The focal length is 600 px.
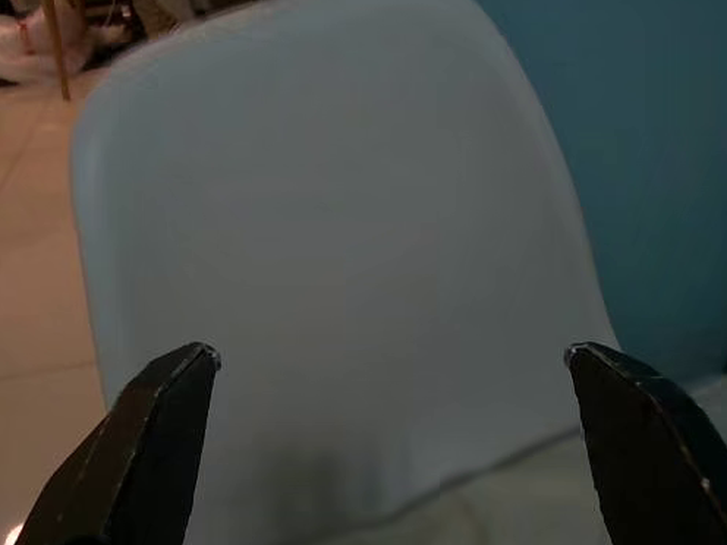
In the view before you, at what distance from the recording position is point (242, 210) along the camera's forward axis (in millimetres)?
317

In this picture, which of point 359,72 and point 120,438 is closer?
point 120,438

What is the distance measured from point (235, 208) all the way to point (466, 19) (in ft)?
0.575

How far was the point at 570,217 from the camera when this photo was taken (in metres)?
0.391

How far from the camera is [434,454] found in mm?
390

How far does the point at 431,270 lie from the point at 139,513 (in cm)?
30.5

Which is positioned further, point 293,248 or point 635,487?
point 293,248

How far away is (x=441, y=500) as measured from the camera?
1.301ft

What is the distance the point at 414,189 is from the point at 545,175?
8.9cm

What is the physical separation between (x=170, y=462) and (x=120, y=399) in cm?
1.1

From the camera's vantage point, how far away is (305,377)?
13.40 inches

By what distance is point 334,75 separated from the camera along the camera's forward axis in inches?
13.09

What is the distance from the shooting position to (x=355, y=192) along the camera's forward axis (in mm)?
342

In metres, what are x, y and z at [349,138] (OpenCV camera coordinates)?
(-0.008, -0.075, 0.339)

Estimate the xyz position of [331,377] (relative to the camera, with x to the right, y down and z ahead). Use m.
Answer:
(-0.019, 0.061, 0.348)

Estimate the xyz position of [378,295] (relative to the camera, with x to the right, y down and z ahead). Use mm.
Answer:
(9, 14, 356)

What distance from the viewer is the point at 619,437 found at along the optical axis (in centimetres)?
9.2

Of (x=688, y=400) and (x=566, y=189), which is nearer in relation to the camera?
(x=688, y=400)

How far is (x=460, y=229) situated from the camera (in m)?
0.370

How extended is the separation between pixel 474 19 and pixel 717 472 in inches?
13.07

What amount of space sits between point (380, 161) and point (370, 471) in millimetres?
190
